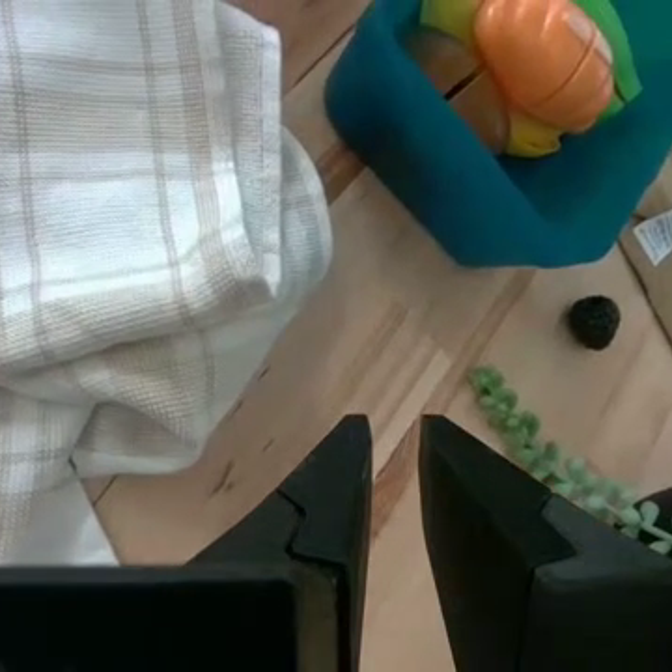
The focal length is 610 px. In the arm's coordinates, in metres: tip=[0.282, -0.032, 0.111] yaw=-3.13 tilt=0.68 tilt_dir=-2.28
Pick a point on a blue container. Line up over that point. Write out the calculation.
Blue container: pixel (514, 211)
Spot straight below the gripper: (214, 438)
Offset right in the picture: about 0.090 m
Offset up in the picture: about 0.081 m
Picture right, in the arm's axes = (cos(yaw), sin(yaw)) = (cos(-3.13), sin(-3.13)) = (-1.000, -0.012)
Picture up, in the arm's axes = (-sin(yaw), cos(yaw)) = (0.012, -1.000)
Move = offset right * picture right + offset up * picture up = 0.090 * (-1.000, -0.012) + 0.081 * (0.012, -1.000) = (-0.089, -0.082) m
Target = tip + move = (0.282, -0.032) + (-0.089, -0.082) = (0.193, -0.114) m
Length of the move = sqrt((-0.089)^2 + (-0.082)^2) = 0.121 m
Lined up before the move (within 0.02 m)? 0.121 >= 0.02, so no
